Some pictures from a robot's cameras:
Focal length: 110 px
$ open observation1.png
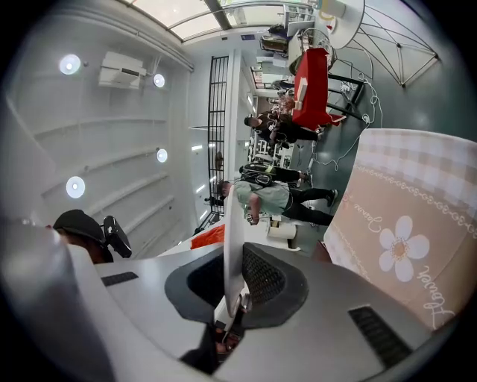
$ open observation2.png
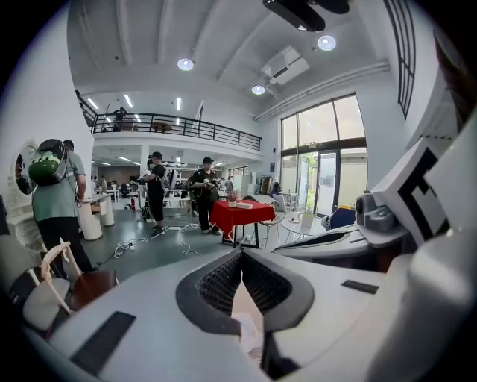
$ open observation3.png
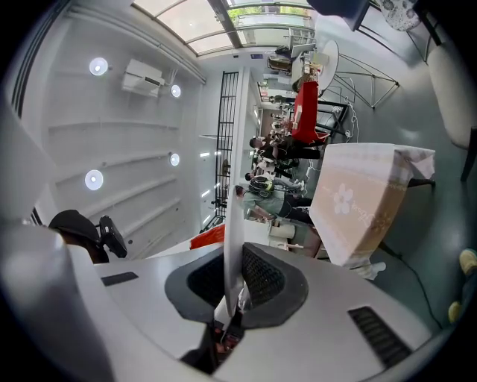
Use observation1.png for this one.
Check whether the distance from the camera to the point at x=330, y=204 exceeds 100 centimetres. Yes.
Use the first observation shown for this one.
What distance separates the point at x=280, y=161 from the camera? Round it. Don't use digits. Five hundred nineteen centimetres.
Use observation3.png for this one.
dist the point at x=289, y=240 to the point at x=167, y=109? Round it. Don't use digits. Seven hundred fifty-eight centimetres.
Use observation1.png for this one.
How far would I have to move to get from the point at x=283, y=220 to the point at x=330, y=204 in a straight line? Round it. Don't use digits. One hundred ninety centimetres.
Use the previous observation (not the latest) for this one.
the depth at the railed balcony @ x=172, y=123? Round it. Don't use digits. Four hundred twelve centimetres.
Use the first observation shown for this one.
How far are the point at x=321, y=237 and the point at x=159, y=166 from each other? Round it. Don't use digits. Six hundred ninety-three centimetres.
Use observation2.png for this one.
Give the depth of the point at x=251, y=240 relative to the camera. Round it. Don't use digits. Two hundred two centimetres.
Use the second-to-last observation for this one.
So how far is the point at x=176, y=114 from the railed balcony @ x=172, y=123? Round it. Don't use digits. Two hundred sixty-six centimetres.
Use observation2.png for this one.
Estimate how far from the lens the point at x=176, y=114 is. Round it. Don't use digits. Five hundred seventy-four centimetres.
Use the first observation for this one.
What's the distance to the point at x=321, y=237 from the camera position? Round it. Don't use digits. One hundred forty-six centimetres.
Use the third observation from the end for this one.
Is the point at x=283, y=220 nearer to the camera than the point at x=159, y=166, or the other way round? The point at x=283, y=220.
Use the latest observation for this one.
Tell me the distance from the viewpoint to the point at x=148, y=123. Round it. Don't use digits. Three hundred seventy-seven centimetres.
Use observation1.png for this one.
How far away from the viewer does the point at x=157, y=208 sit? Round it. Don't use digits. Five hundred twenty-nine centimetres.
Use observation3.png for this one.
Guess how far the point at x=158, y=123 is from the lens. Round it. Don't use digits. Four hundred twenty-two centimetres.
